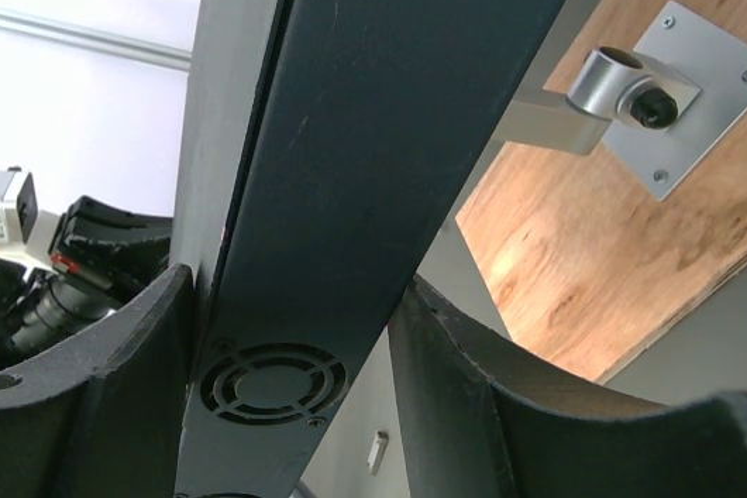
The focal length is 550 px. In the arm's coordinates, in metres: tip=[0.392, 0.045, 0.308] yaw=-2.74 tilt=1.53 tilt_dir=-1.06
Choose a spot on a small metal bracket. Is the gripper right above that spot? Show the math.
Small metal bracket: pixel (691, 45)
Where the gripper would land: (296, 274)
Error right in the image ≈ -0.002 m
Error up in the image ≈ 0.210 m
Image right, in the arm's axes = (cos(yaw), sin(yaw)) = (cos(-2.74), sin(-2.74)) = (-0.920, -0.391)
Image up, in the arm's axes = (-sin(yaw), cos(yaw)) = (0.391, -0.920)
Move = error right × image right + error up × image up = -0.002 × (-0.920, -0.391) + 0.210 × (0.391, -0.920) = (0.084, -0.192) m
Target = tip + move = (0.392, 0.045) + (0.084, -0.192) = (0.476, -0.147) m
Length of the move = √(0.084² + (-0.192)²) = 0.210 m
Lined up (within 0.02 m)? 0.210 ≥ 0.02, so no
